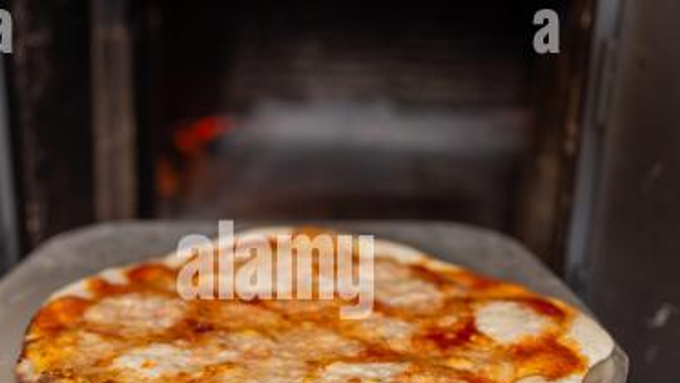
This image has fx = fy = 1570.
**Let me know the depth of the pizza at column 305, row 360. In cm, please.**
78 cm

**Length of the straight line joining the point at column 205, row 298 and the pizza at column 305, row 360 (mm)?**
111 mm

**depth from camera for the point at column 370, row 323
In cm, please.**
83 cm

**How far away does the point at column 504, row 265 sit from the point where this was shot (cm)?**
99 cm

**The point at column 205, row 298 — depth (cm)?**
87 cm

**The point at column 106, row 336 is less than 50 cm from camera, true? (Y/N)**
N

